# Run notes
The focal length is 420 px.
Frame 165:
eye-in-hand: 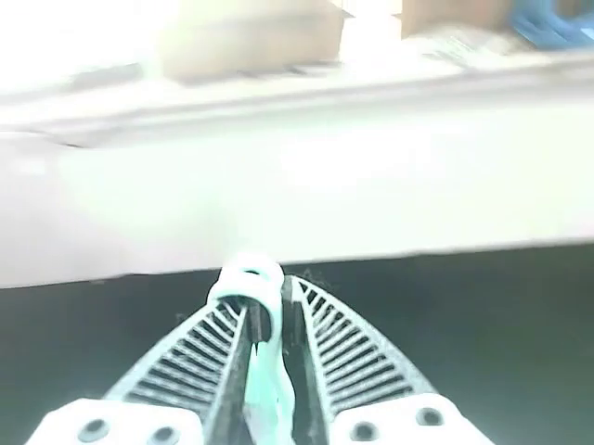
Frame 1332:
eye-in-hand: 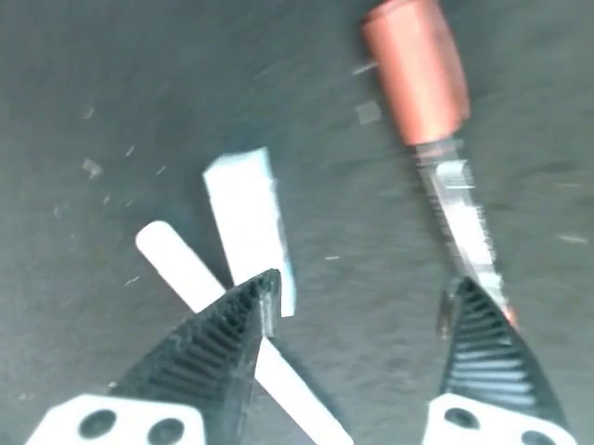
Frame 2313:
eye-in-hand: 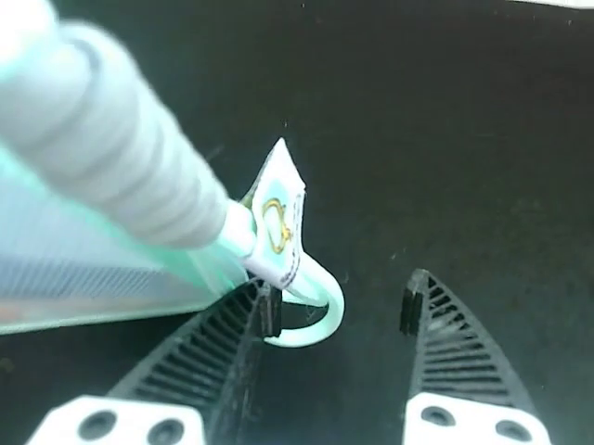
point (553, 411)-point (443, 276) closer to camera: Point (553, 411)
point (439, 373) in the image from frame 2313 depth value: 9 cm
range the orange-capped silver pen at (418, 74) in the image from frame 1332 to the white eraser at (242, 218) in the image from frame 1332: 8 cm
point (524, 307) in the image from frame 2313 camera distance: 18 cm
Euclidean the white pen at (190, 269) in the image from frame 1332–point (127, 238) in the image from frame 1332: 3 cm
